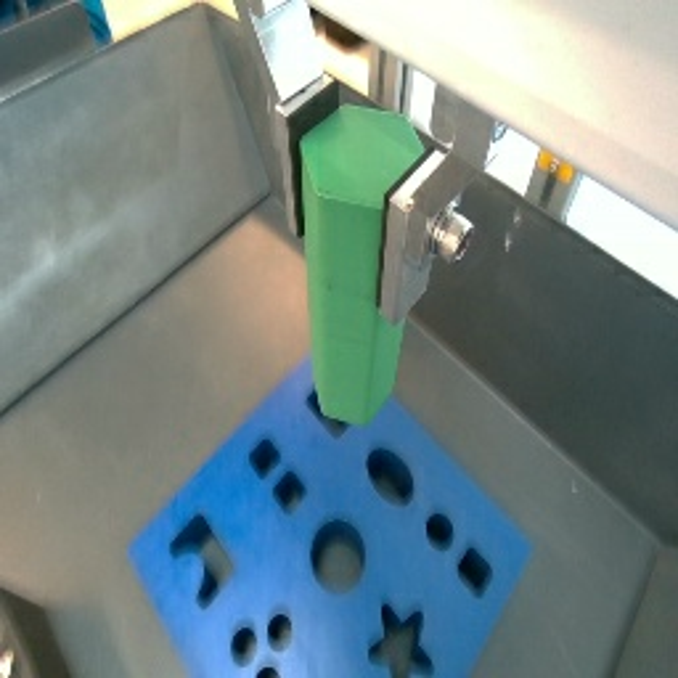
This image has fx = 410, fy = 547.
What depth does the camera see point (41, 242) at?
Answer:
Point (41, 242) is at a depth of 45.2 cm.
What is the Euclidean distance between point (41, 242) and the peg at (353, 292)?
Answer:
In the real scene, point (41, 242) and the peg at (353, 292) are separated by 46.0 cm, point to point.
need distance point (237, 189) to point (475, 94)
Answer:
The 3D distance between point (237, 189) and point (475, 94) comes to 52.7 cm.
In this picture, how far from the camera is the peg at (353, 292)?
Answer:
The depth of the peg at (353, 292) is 13.7 cm.
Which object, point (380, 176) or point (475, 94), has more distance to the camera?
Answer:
Between point (380, 176) and point (475, 94), the one lying at greater depth is point (380, 176).
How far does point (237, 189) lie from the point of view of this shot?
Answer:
Relative to the camera, point (237, 189) sits at a depth of 56.4 cm.
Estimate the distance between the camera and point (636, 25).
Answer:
Along the camera's viewing axis, point (636, 25) is 5.6 cm out.
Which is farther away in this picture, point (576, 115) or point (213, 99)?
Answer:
Between point (576, 115) and point (213, 99), the one lying at greater depth is point (213, 99).
